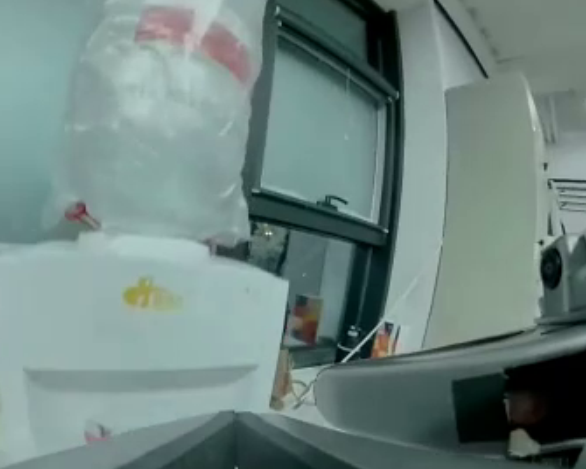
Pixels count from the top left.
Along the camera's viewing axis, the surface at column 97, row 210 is twenty-four centimetres out.
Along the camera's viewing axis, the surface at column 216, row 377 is twenty-five centimetres out.
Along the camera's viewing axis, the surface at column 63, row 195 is twenty-four centimetres out.
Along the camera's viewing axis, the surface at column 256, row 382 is twenty-eight centimetres out.
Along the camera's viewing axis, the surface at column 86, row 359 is sixteen centimetres out.
